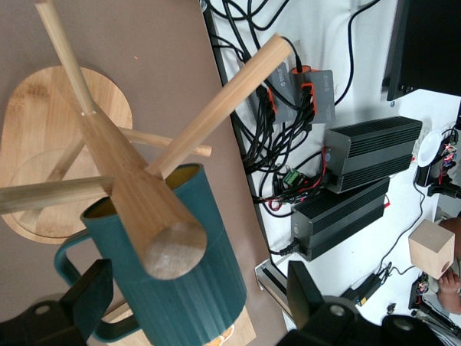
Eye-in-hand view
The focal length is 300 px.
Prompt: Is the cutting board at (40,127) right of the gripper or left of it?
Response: Horizontally, the cutting board at (40,127) is offset from the gripper to the left.

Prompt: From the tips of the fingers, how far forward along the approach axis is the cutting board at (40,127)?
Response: The cutting board at (40,127) lies ahead of the gripper tips, along the gripper axis, by 6.1 inches.

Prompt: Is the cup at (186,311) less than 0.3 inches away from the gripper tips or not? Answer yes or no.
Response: No

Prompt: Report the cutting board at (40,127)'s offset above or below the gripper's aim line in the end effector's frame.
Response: The up/down move of the end effector in its own frame that lines it up with the cutting board at (40,127) is 3.5 inches up.

